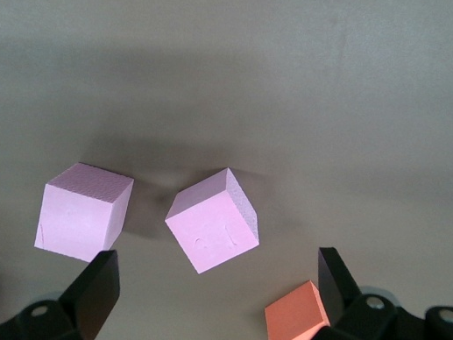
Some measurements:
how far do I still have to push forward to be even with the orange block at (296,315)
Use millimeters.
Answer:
160 mm
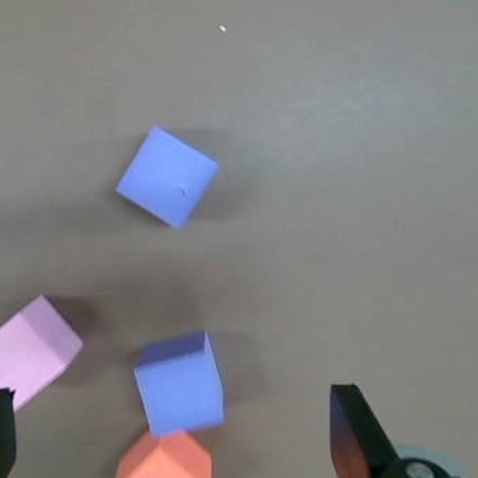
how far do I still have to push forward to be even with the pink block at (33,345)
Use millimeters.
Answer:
263 mm
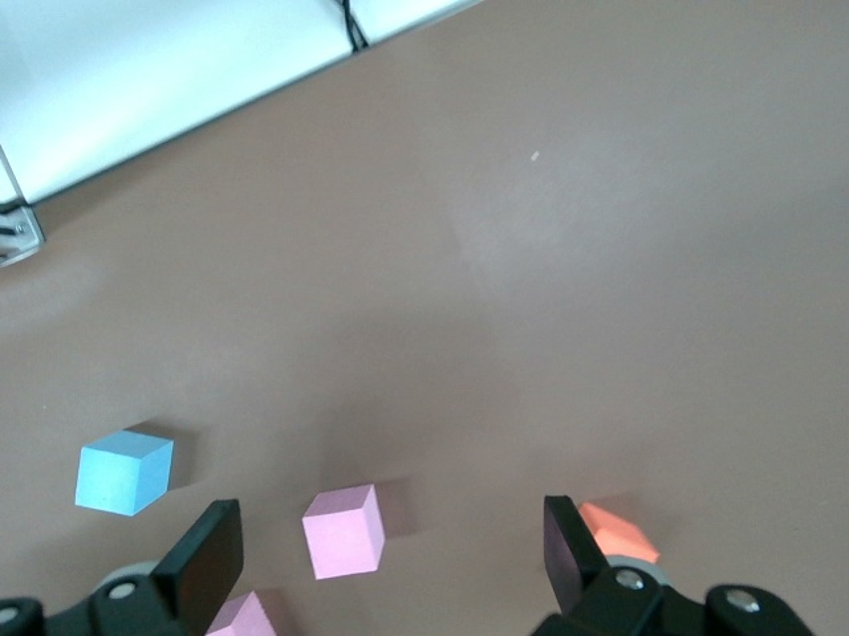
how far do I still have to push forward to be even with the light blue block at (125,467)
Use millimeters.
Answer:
320 mm
